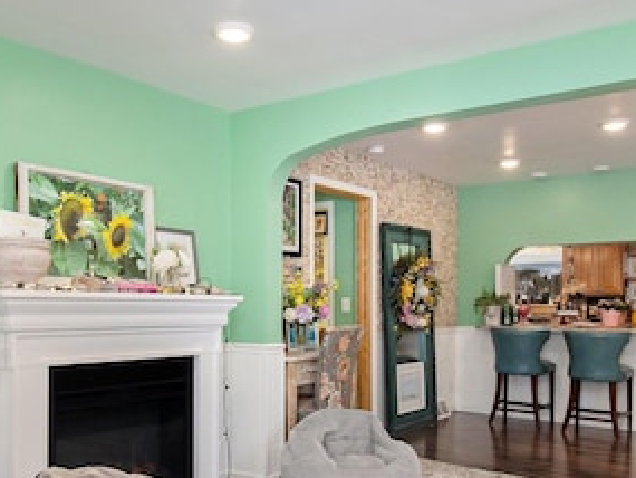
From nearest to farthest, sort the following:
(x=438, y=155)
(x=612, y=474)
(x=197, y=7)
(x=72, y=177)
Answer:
(x=197, y=7), (x=72, y=177), (x=612, y=474), (x=438, y=155)

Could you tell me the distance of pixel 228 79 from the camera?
395 cm

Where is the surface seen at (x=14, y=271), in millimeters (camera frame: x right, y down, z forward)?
(-1350, 155, 3084)

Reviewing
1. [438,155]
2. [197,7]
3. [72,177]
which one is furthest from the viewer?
[438,155]

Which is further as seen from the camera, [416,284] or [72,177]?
[416,284]

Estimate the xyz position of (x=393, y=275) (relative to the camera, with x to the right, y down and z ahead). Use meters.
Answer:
(0.71, 0.36, 6.40)

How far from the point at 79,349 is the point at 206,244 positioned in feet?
4.17

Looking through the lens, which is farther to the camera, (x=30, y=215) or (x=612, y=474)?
(x=612, y=474)

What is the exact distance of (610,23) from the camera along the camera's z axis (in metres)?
3.17

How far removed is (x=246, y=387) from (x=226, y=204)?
3.89ft

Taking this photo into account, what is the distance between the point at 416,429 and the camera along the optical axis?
622 centimetres

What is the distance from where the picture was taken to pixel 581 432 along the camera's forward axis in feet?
19.6

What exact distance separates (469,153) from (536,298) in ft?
11.8

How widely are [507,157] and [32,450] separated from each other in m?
4.55

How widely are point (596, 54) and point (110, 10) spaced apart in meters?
2.14

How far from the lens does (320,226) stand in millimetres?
6447

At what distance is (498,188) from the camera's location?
7.34 metres

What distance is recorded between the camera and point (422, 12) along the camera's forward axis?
121 inches

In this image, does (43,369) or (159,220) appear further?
(159,220)

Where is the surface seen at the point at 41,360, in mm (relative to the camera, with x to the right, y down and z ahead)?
(-1250, 557, 3075)

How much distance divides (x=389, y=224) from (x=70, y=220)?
3.47 m

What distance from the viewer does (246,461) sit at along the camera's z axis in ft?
14.0

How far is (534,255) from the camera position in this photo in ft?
36.4
